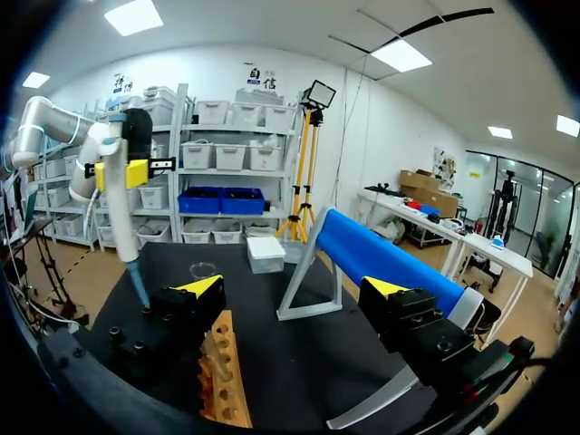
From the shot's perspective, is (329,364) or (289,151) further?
(289,151)

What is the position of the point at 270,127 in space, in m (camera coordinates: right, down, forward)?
(-0.223, -0.810, 1.698)

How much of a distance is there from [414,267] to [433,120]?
448.9 centimetres

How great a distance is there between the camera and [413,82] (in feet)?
6.573

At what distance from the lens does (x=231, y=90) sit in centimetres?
188.9

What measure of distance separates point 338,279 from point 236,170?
150.9 centimetres

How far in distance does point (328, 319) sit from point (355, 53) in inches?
107.30

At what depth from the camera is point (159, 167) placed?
0.218 meters

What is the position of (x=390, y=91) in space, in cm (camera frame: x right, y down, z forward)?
(164.2, -206.2, 247.9)

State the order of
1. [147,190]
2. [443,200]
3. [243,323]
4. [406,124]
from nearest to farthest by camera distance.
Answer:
[243,323], [147,190], [443,200], [406,124]

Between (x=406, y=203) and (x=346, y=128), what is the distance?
1331mm

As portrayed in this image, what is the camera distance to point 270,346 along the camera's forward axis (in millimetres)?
313

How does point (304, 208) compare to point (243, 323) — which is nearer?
point (243, 323)

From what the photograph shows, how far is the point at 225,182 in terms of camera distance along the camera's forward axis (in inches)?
87.09

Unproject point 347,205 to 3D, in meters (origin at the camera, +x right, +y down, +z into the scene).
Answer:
(0.807, -0.102, 2.802)

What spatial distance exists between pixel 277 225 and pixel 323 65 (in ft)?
7.666

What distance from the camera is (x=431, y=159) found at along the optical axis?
124.83 inches

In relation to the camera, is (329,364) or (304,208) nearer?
(329,364)

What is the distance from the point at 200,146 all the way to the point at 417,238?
3.261 meters

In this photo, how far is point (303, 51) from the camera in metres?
1.876

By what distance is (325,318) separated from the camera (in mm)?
404

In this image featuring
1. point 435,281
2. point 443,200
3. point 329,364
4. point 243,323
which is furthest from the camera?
point 443,200

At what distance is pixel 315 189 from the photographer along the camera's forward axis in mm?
2569
